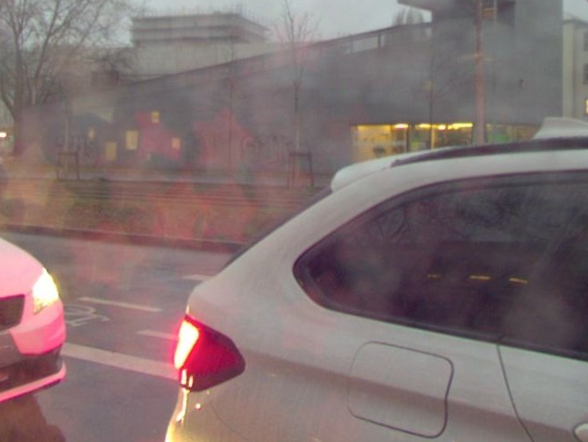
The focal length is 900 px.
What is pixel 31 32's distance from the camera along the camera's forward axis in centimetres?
7094

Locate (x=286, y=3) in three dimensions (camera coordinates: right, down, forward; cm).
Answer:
(-23, -606, 2539)

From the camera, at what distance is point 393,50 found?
45.4 metres

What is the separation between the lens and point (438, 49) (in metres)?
43.9

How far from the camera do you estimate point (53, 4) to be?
70151 mm

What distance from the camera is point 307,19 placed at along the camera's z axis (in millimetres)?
25280

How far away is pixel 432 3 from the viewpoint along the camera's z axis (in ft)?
146

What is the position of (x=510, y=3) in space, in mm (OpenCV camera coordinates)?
(10636, -10476, 44619)

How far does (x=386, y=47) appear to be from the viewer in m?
45.5

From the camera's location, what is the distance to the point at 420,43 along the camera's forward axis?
146 ft

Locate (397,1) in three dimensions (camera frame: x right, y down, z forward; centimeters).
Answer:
(519, -1073, 4499)

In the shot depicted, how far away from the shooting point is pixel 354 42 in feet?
154
